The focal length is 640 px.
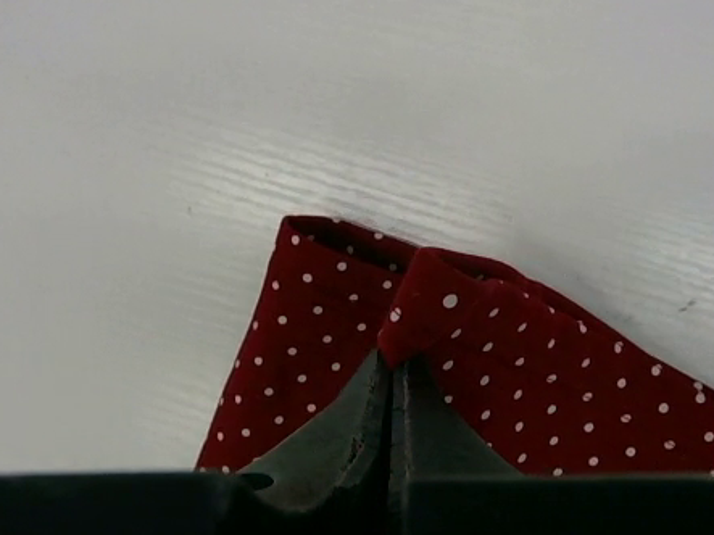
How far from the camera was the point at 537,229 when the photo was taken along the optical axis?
0.211 m

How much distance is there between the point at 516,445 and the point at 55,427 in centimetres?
18.9

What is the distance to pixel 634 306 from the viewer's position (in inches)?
8.00

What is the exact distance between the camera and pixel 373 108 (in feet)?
0.738

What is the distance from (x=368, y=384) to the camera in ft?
0.378

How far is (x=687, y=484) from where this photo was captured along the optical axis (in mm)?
32

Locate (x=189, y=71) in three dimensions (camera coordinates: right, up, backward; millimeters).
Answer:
(-62, 73, -245)

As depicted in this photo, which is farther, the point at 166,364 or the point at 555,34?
the point at 166,364

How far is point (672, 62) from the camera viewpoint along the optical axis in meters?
0.195

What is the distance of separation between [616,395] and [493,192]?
0.078m

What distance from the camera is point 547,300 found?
0.205 meters

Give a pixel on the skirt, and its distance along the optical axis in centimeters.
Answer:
[577,373], 19.8 centimeters

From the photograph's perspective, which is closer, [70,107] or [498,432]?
[498,432]

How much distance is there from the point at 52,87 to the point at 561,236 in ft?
0.671

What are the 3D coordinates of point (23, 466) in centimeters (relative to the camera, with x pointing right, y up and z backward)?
(-14.0, -8.4, -27.9)

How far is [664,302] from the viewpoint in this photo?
0.657 ft

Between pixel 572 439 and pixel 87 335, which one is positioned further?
pixel 87 335
